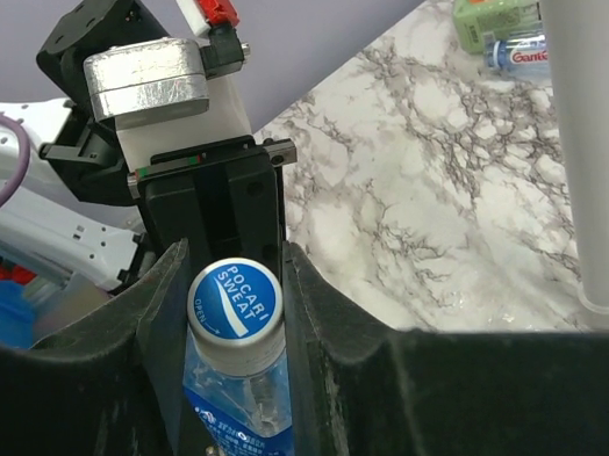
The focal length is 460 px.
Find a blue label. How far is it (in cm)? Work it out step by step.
Location: (236, 295)
Opposite edges: (207, 329), (263, 274)
Apparent size = sqrt((263 - 207)**2 + (329 - 274)**2) = 78 px
Physical size ~ 2.3 cm
Depth = focal length * physical size / apparent size = 460 * 2.3 / 78 = 13.6 cm
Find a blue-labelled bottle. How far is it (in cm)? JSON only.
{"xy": [236, 381], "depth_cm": 14.5}
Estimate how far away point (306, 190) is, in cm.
64.6
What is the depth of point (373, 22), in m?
0.78
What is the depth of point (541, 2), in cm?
16.2
